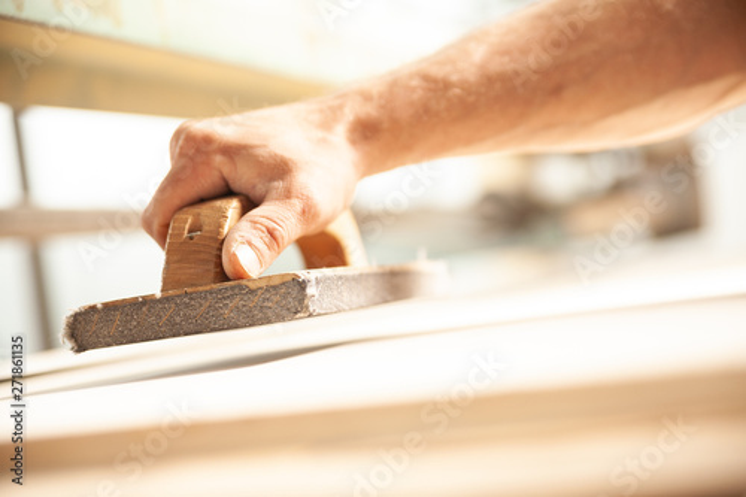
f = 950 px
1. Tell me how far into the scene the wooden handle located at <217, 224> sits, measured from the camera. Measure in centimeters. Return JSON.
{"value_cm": 50.8}
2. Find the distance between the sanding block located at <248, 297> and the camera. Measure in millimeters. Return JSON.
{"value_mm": 479}
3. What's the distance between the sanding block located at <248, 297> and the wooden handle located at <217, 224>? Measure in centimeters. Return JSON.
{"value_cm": 5.1}
